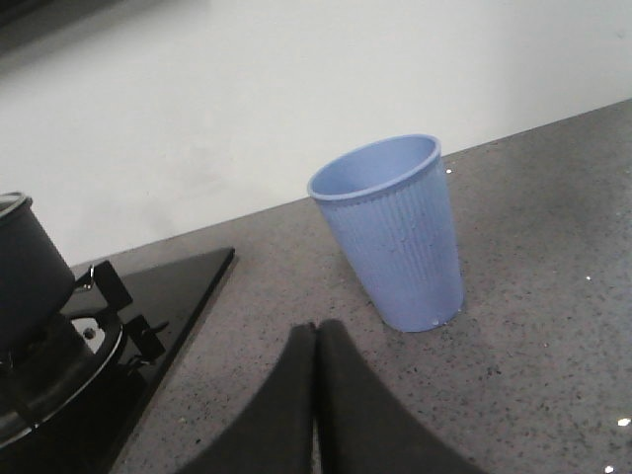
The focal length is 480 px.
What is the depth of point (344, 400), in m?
0.078
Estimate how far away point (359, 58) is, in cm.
53.1
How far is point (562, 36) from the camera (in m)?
0.493
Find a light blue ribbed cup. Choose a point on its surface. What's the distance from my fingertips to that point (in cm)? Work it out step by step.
Where the fingertips would meet: at (322, 357), depth ≈ 11.7 cm
Light blue ribbed cup: at (382, 197), depth ≈ 25.1 cm
Forward = object depth − fingertip depth = 25.1 − 11.7 = 13.4 cm
Right of the fingertips ≈ 3.2 cm
Down from the fingertips ≈ -4.7 cm
Distance = √(forward² + right² + down²) = √(13.4² + 3.2² + (-4.7)²) = 14.6 cm
